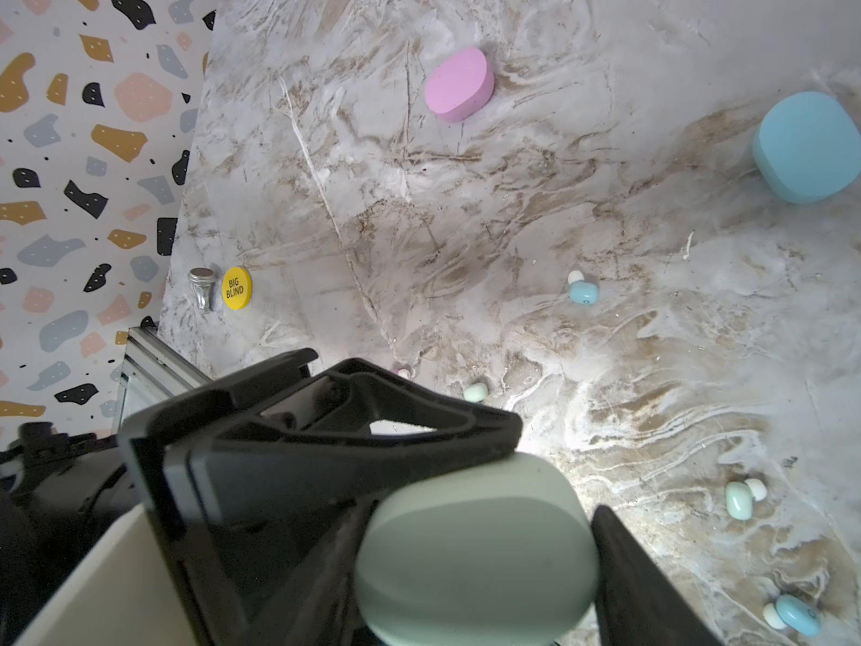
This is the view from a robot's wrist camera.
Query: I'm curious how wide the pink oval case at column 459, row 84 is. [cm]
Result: 5.9 cm, roughly.
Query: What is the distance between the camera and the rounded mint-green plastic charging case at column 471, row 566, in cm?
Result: Looks like 8.8 cm.
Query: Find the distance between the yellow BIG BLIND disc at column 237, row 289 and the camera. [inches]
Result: The camera is 17.7 in from the yellow BIG BLIND disc at column 237, row 289.
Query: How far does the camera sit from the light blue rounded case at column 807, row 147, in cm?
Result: The depth is 20.8 cm.
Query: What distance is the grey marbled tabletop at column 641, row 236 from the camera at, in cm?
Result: 26.6 cm from the camera.
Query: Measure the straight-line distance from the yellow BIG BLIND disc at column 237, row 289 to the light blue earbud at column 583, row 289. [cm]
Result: Estimated: 41.8 cm.
